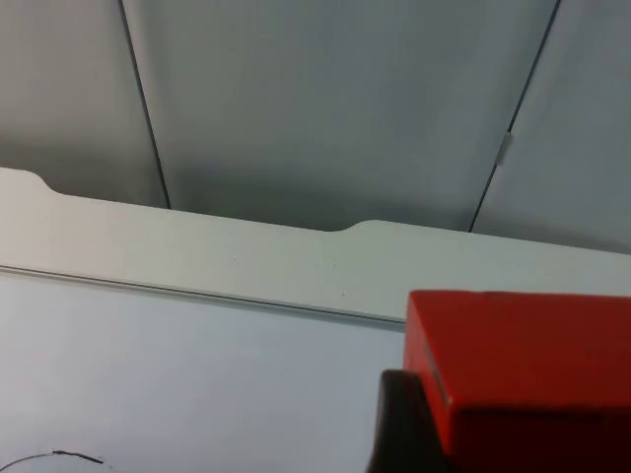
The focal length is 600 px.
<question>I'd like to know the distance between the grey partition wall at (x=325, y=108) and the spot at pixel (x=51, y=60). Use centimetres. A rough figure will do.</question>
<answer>about 30 centimetres</answer>
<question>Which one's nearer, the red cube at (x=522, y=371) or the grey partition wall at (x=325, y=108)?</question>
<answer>the red cube</answer>
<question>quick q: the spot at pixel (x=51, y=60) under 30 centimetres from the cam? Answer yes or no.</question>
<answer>no</answer>
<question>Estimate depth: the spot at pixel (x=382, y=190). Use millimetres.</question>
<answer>about 731 millimetres</answer>
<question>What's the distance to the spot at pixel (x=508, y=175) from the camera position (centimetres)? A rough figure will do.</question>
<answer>about 68 centimetres</answer>
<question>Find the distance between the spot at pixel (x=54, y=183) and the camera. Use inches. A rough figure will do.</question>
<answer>about 33 inches</answer>
